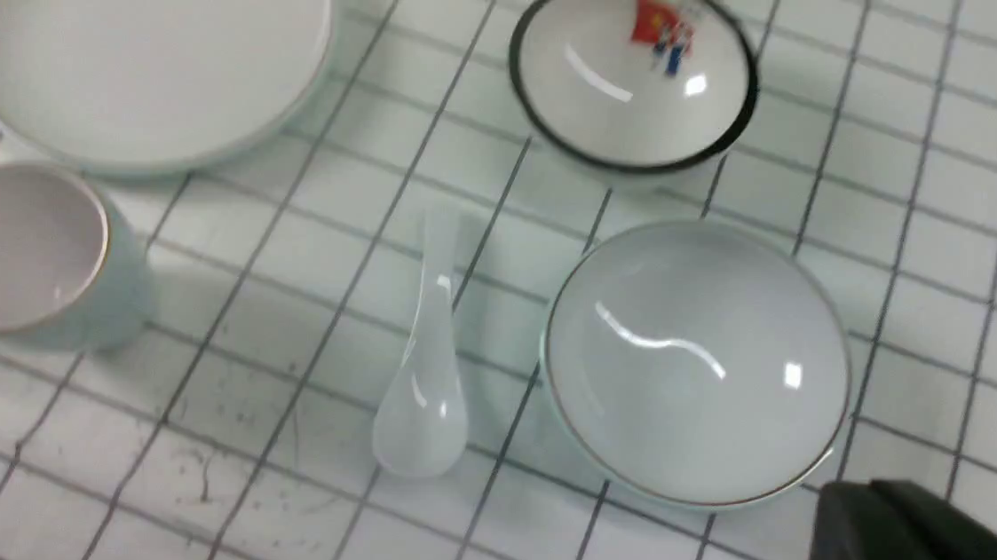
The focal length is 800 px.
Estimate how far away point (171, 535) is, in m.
0.342
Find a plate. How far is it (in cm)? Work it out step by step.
Pixel: (698, 360)
Edges: (552, 306), (842, 421)
Size in pixels = √((842 - 552)² + (421 - 306)²) = 312 px
Actual size ≈ 13.8 cm
Depth = focal length · actual size / size in pixels = 800 · 13.8 / 312 = 35.4 cm
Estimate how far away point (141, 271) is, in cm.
33.9
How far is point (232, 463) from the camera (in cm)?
35.3
